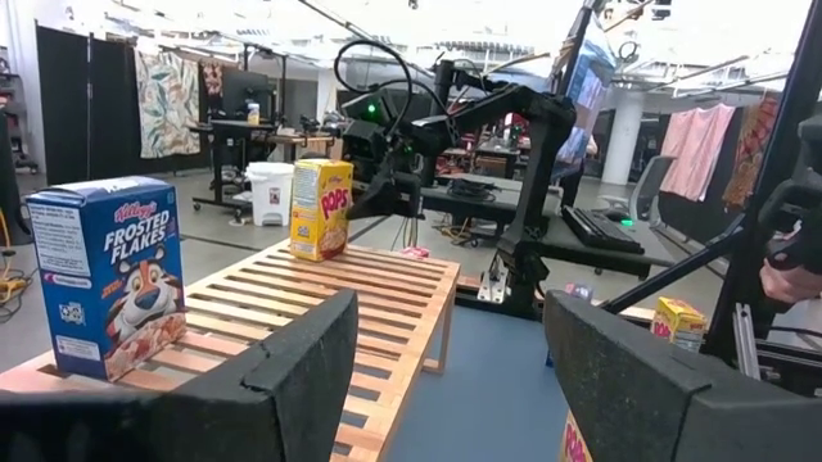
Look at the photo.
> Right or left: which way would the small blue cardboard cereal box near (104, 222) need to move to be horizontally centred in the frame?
right
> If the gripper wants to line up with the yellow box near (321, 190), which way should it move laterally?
left
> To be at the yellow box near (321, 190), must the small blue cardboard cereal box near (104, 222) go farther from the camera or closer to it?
farther
